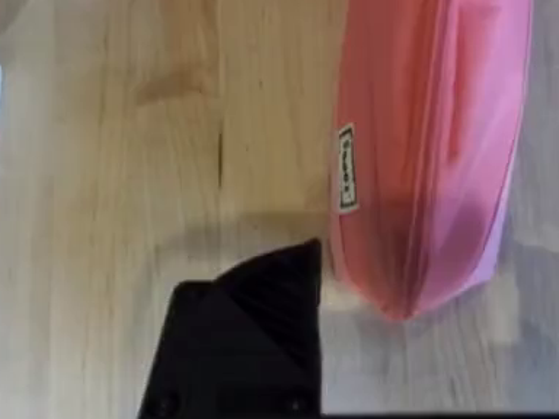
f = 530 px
- The point at (399,237) is how far from the camera?
a) 8.1 in
b) 4.7 in
- a
- I'd like the distance from the camera to the point at (486,99).
a) 13.8 in
b) 41.4 in
c) 23.9 in
d) 8.0 in
- d
- Is the bag seen at (428,111) or is the point at (144,253) the farther one from the camera?
a) the bag seen at (428,111)
b) the point at (144,253)
- b
- What distance separates the point at (90,134) from the camera?
a) 5.7 in
b) 11.9 in
c) 24.7 in
- b
- Depth to the point at (201,109), please.
a) 19.6 in
b) 33.4 in
c) 11.5 in
d) 6.8 in
- c
- Quick check: how far is the point at (486,99) from the bag seen at (428,111)?
a) 0.6 in
b) 1.0 in
- b
- Let me know the depth of the point at (98,342).
a) 11.1 in
b) 6.2 in
- a
- What depth would a depth sensor at the camera report for the point at (150,349)?
a) 2.4 in
b) 10.9 in
c) 5.1 in
d) 1.1 in
- b
